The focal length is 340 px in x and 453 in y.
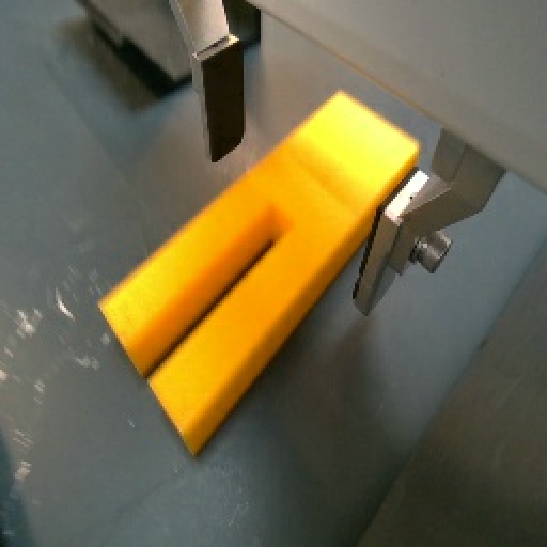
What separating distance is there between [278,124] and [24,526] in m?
0.186

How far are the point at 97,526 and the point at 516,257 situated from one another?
0.199 m

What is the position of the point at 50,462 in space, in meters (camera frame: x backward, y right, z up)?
(-0.118, -0.077, -0.050)

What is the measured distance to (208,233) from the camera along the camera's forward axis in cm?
14.1

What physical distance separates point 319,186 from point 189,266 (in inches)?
2.57

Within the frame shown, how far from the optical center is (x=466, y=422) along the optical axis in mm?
110

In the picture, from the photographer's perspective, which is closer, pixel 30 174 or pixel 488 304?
pixel 488 304

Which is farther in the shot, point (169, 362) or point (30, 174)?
point (30, 174)

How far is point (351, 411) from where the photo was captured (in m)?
0.128

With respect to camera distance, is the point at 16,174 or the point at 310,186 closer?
the point at 310,186

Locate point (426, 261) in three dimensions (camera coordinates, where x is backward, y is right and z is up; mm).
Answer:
(-103, 49, 3)

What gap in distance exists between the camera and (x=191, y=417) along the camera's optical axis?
107mm

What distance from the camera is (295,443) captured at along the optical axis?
0.122 meters

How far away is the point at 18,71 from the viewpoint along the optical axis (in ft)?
0.758

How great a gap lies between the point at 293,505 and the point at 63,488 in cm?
8.0

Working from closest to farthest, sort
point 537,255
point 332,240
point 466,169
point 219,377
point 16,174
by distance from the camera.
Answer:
point 466,169 < point 219,377 < point 332,240 < point 537,255 < point 16,174

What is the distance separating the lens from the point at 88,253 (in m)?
0.161

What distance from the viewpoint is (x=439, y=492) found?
9.8cm

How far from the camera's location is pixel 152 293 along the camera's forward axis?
12.7 cm

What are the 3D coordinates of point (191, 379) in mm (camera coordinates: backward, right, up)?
(-113, -25, -26)

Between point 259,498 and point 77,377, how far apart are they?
80mm

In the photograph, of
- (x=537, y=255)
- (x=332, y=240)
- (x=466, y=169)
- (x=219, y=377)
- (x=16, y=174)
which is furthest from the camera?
(x=16, y=174)

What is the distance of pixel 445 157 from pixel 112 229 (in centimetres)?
14.8
